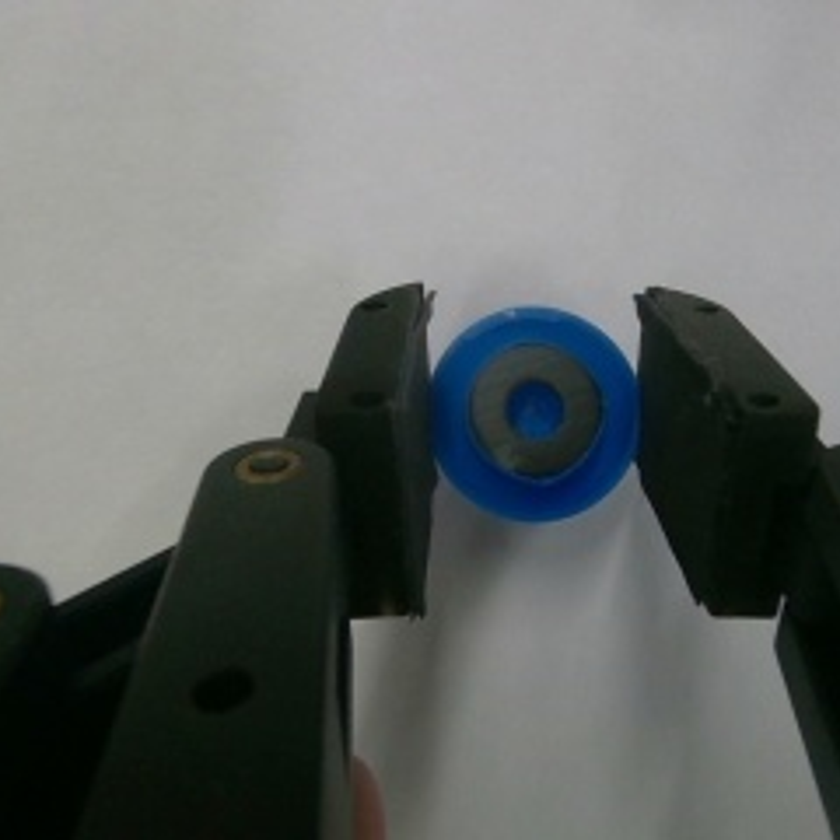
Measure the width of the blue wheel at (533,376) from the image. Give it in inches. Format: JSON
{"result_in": 1.0}
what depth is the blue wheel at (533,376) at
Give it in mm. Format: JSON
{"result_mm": 98}
